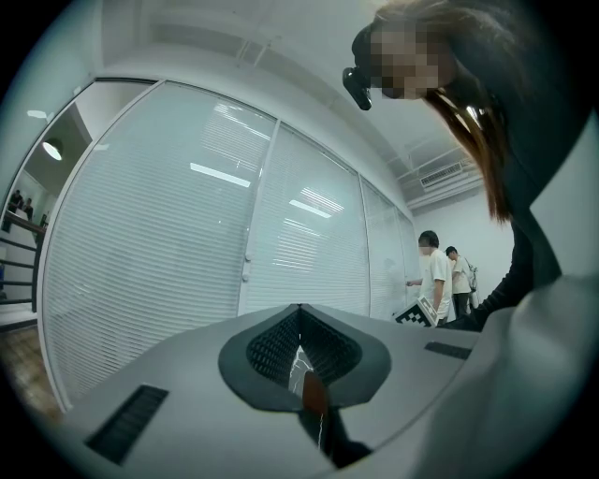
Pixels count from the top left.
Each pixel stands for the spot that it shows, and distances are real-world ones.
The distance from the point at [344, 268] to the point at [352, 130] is 221.9 centimetres.
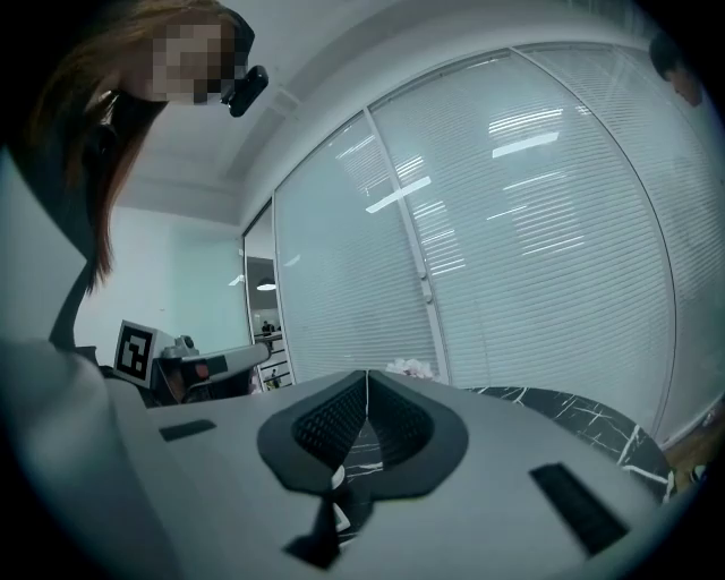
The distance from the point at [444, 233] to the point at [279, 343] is 252.8 centimetres.
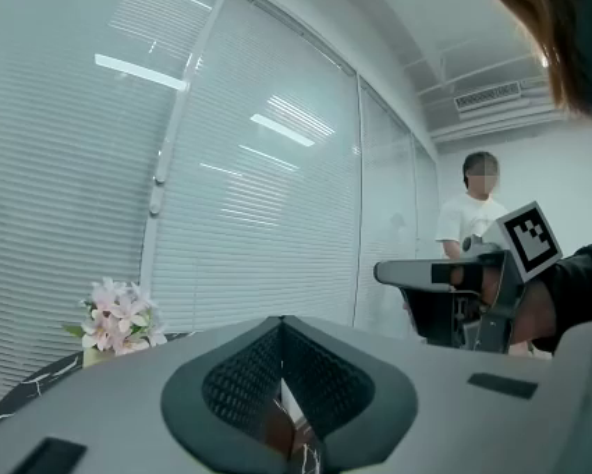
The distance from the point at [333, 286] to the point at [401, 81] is 246.5 centimetres.
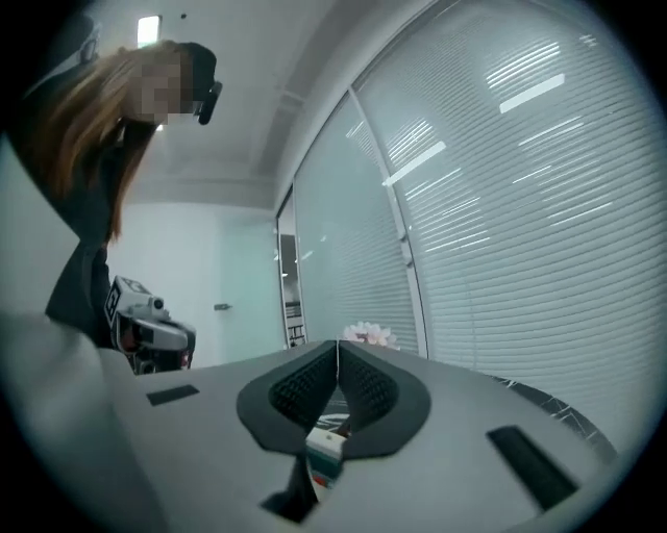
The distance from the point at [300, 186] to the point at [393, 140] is 110.5 centimetres.
